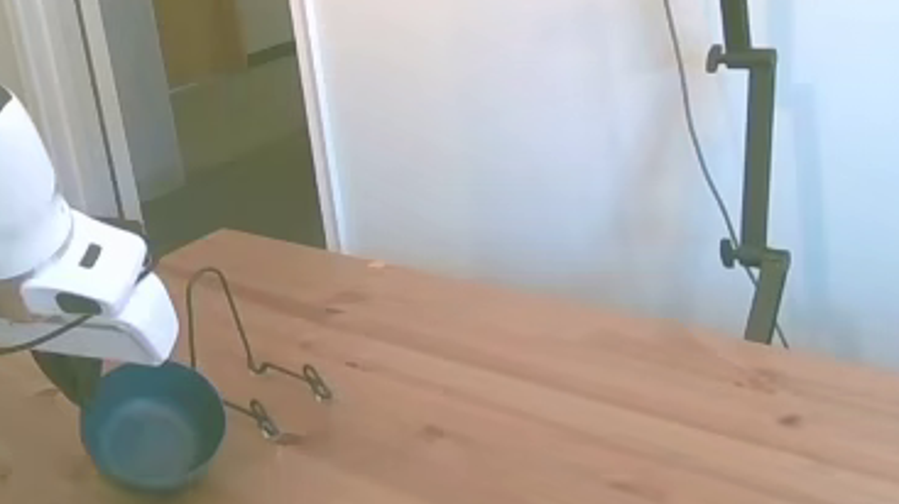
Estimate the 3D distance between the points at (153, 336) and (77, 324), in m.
0.063
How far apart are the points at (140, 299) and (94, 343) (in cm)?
6.6
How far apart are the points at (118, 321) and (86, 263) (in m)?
0.049
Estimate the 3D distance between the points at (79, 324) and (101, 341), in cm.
2.1
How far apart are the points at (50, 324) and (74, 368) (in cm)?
6.8
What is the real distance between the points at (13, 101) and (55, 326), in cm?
20.1
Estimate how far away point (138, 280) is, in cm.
71.7
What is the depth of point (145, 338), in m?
0.712
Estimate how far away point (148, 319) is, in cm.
71.1
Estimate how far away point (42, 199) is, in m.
0.652
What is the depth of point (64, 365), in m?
0.785
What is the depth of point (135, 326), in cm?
70.1
